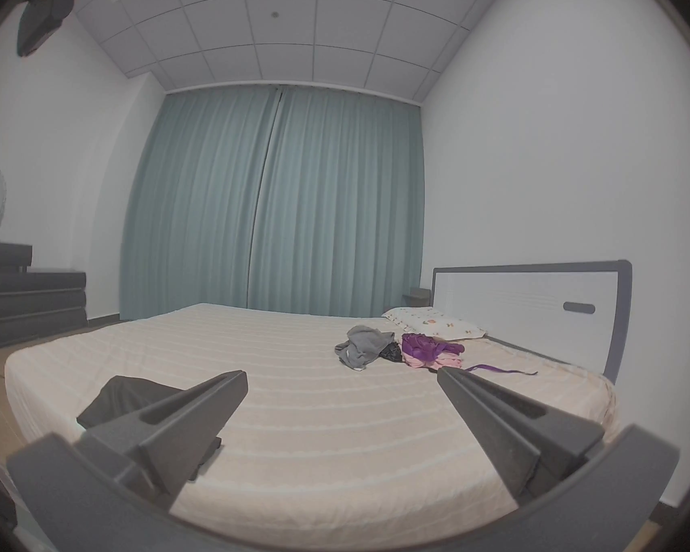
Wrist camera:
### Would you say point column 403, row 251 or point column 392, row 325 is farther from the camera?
point column 403, row 251

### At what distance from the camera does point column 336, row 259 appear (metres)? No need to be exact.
~2.0 metres

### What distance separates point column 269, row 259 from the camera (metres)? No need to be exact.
~1.9 metres

